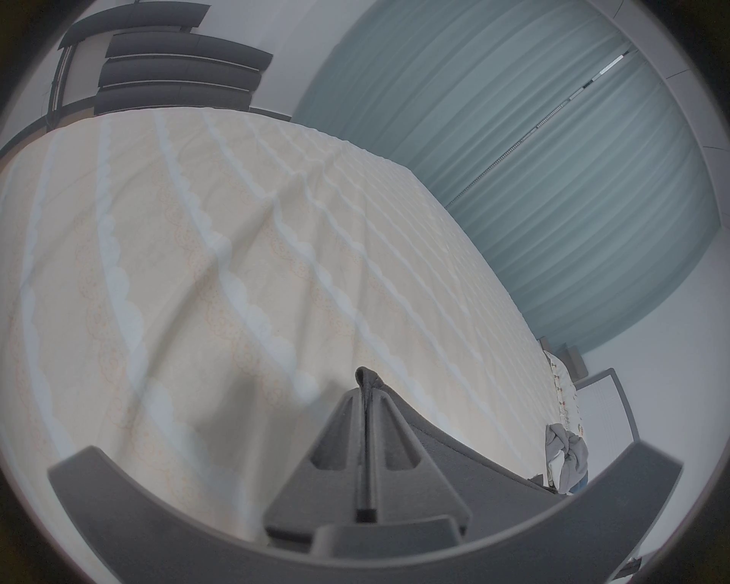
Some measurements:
Input: Camera distance of the surface at x=273, y=413 (centimeters)? Number only.
Output: 9.9
Input: Guess how far the surface at x=224, y=248 is from the lens. [centimeters] Number only.
Output: 12.6
Input: distance from camera to the surface at x=249, y=303 (centimeters)? Number only.
Output: 12.4
Input: The surface at x=307, y=302 vs the surface at x=471, y=261: is the first one farther from the camera?
Output: no
